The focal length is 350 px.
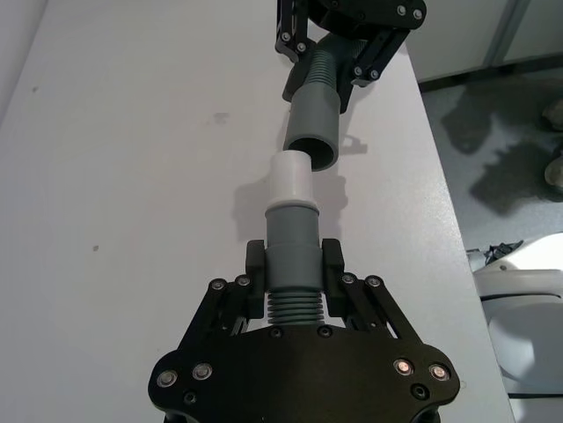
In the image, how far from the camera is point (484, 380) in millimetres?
249

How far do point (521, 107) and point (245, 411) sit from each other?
5.206 feet

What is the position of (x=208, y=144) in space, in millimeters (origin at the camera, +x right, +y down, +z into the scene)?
(-78, -73, 370)

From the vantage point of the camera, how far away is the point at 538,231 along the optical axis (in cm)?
106.1

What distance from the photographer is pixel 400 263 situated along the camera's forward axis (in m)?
0.29

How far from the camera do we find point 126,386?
262mm

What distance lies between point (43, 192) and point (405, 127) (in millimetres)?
383

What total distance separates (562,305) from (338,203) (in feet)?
1.84

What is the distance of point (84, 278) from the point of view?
310mm

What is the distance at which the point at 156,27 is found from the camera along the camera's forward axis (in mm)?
479

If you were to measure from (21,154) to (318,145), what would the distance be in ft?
1.23

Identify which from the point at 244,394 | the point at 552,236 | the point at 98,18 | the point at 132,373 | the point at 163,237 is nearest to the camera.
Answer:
the point at 244,394

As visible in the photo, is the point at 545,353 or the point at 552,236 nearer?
the point at 545,353

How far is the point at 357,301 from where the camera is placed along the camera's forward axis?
0.475 ft

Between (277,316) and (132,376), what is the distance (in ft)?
0.59

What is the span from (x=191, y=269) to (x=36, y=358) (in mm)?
140

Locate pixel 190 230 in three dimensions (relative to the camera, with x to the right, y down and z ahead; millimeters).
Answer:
(-84, 17, 324)

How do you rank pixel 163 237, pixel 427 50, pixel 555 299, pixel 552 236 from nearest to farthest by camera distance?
pixel 163 237 < pixel 555 299 < pixel 552 236 < pixel 427 50

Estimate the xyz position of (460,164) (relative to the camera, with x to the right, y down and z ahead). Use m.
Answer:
(0.630, -0.169, 1.207)

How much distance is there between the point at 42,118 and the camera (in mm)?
421

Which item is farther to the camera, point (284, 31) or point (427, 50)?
point (427, 50)

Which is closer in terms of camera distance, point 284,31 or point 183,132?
point 284,31

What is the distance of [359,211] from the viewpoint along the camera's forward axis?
316 mm
